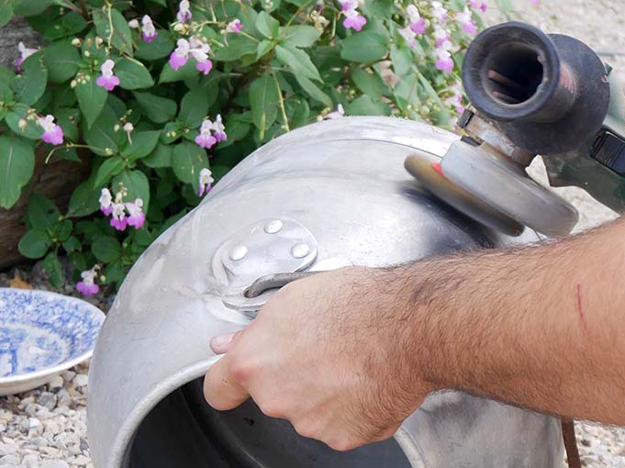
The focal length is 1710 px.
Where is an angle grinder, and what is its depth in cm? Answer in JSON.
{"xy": [559, 132], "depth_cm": 122.5}
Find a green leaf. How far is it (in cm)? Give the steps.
Location: (263, 102)
Edge pixels: (261, 138), (265, 73)
Size in the image = √((265 − 261)² + (138 − 73)²) = 65 px
Physical size ≈ 6.4 cm
Distance = focal length × physical size / size in the image = 1710 × 6.4 / 65 = 168.4 cm
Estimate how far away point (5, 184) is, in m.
1.68
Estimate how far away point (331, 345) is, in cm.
111.0
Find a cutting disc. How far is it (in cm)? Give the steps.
Location: (458, 195)
Edge pixels: (405, 160), (519, 234)
Size in the image = √((519 − 405)² + (234 − 160)²) = 136 px
Physical size ≈ 10.4 cm
Distance = focal length × physical size / size in the image = 1710 × 10.4 / 136 = 130.8 cm
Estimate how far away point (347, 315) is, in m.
1.12
